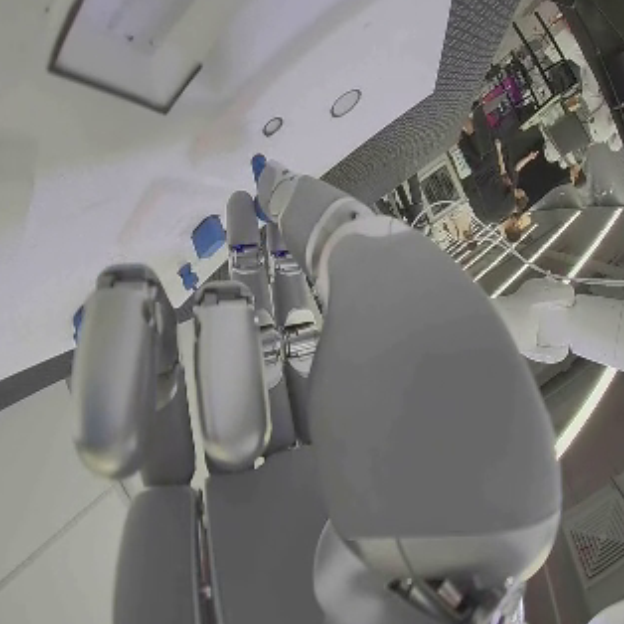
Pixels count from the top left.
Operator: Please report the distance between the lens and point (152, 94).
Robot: I'd estimate 0.061 metres.
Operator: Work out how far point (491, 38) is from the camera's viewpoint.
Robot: That's 0.153 metres.
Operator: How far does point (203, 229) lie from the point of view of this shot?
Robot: Roughly 0.180 metres.
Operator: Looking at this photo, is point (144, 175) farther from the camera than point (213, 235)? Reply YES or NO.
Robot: NO
